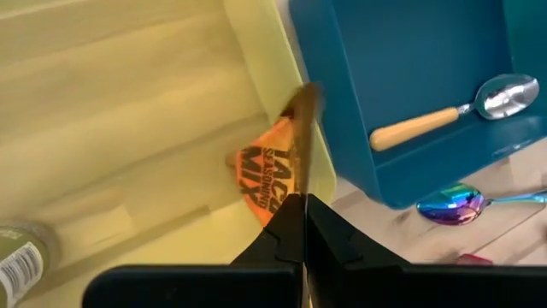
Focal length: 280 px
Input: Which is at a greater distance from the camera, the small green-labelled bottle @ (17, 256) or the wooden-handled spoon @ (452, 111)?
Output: wooden-handled spoon
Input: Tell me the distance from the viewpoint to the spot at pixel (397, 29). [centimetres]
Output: 24.9
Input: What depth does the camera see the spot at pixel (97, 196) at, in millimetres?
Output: 188
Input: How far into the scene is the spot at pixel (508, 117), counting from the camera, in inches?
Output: 10.9
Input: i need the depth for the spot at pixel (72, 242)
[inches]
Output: 7.3
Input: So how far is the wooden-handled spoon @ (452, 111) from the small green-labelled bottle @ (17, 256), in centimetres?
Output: 34.1
